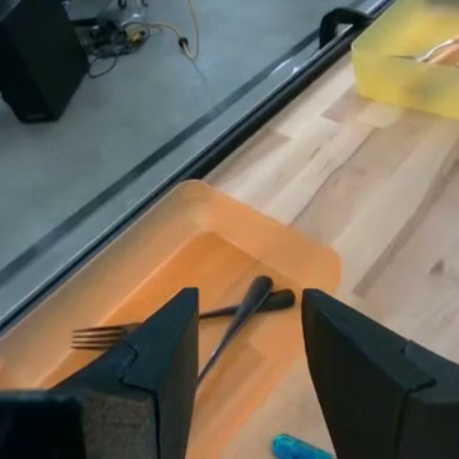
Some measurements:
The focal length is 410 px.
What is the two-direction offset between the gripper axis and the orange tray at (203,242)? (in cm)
left by 2.3, down by 10.8
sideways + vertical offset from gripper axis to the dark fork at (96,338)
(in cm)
left by 12.3, down by 17.2
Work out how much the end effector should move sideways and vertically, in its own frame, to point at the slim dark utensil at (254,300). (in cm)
right by 2.7, down by 13.5
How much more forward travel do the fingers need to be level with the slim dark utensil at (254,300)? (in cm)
24.6
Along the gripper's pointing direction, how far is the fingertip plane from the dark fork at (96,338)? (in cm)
23.8
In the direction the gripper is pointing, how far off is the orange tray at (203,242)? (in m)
0.324
